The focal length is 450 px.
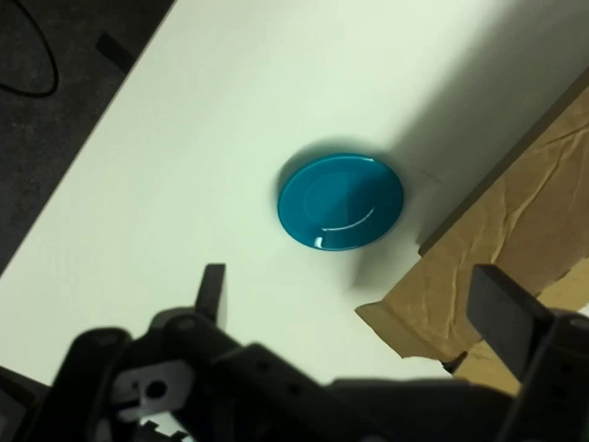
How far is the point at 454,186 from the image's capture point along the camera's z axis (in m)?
0.373

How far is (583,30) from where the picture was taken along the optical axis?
0.302 meters

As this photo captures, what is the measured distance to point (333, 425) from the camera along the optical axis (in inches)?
2.89

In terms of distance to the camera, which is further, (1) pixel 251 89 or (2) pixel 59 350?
(2) pixel 59 350

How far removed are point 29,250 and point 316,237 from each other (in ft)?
0.888

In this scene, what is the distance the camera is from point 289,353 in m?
0.505

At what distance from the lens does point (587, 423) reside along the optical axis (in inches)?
3.06

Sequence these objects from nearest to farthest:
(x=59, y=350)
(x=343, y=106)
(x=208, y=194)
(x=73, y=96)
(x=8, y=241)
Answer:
1. (x=343, y=106)
2. (x=208, y=194)
3. (x=59, y=350)
4. (x=73, y=96)
5. (x=8, y=241)

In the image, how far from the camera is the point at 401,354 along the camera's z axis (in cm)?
35.5

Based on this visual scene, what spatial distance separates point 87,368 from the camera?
0.094m

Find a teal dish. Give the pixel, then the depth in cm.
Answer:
[342,202], 37.3 cm

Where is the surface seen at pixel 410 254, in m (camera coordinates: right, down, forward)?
(0.104, 0.030, 0.418)

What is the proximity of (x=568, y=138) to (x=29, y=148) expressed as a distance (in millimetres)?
1447

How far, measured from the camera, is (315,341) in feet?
1.617

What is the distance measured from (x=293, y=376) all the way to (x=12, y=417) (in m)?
2.595

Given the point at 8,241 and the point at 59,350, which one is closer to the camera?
the point at 59,350

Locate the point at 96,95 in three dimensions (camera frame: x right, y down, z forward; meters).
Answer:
(-0.556, -0.352, 1.221)

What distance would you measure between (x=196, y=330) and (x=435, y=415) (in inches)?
2.25
